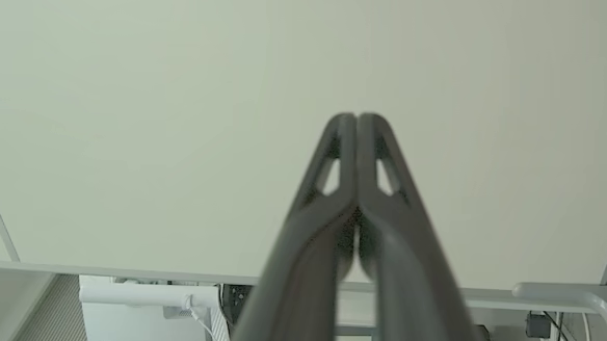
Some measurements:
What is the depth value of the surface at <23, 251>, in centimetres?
Close to 111.1 centimetres.

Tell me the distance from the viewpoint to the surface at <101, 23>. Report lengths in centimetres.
Somewhere near 77.2 centimetres.

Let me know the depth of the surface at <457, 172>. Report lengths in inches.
I'd estimate 34.2 inches.

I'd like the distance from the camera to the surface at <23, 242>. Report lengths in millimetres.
I'd say 1095 millimetres.

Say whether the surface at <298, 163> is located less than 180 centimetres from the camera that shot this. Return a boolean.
True

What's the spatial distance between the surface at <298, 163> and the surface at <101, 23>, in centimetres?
Best guess: 38.0 centimetres.

